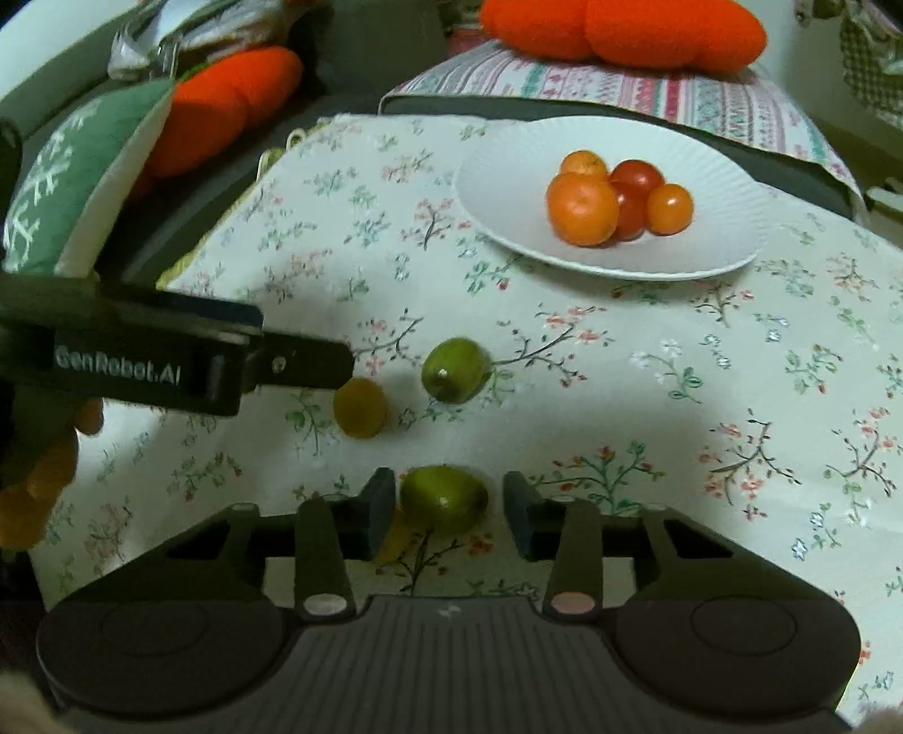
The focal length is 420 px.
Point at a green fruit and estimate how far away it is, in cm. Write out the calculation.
Location: (443, 500)
Opposite edges: (438, 532), (449, 466)
Size in the image = √((449 - 438)² + (532 - 466)²) = 67 px
Physical size ≈ 2.2 cm
Distance from the camera = focal length × physical size / size in the image = 420 × 2.2 / 67 = 13.8 cm
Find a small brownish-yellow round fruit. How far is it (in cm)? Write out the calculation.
Location: (359, 403)
Opposite edges: (360, 378), (360, 438)
Size in the image = 438 - 378 = 60 px
Physical size ≈ 2.9 cm
Distance from the camera = focal length × physical size / size in the image = 420 × 2.9 / 60 = 20.3 cm
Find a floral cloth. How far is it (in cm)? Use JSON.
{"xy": [738, 401], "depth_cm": 17.4}
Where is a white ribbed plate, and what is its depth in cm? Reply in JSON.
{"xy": [500, 184], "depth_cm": 26.5}
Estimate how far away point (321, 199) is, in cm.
34.9
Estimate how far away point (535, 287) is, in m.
0.236
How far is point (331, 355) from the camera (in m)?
0.151
